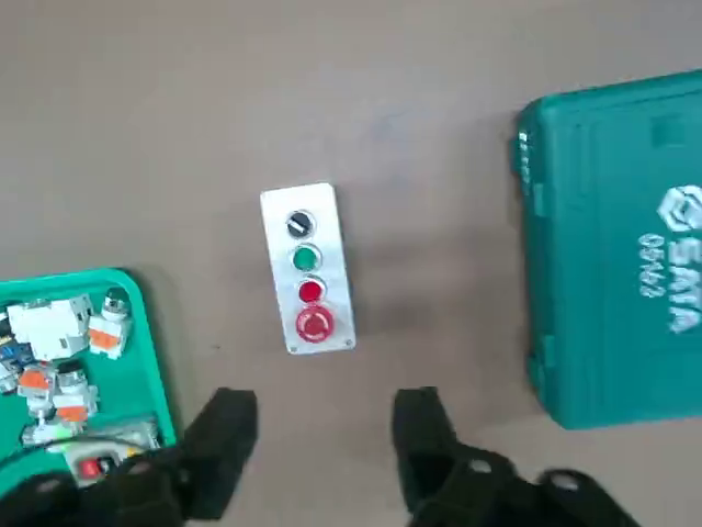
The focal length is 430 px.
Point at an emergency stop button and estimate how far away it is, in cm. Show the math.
Location: (315, 318)
Opposite edges: (314, 305), (314, 343)
Size in the image = 343 - 305 = 38 px
Actual size ~ 3.7 cm
Depth = focal length * actual size / size in the image = 430 * 3.7 / 38 = 41.9 cm
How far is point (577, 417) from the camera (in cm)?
43.9
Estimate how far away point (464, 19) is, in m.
0.436
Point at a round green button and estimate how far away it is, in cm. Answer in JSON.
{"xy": [305, 258], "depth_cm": 41.1}
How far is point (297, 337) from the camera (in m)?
0.438
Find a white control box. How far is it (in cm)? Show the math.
Location: (301, 216)
Opposite edges: (296, 186), (321, 351)
Size in the image = sqrt((321 - 296)**2 + (351 - 186)**2) = 167 px
Actual size ~ 16.8 cm
Depth = focal length * actual size / size in the image = 430 * 16.8 / 167 = 43.3 cm
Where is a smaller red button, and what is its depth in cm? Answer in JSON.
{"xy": [310, 291], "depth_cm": 41.8}
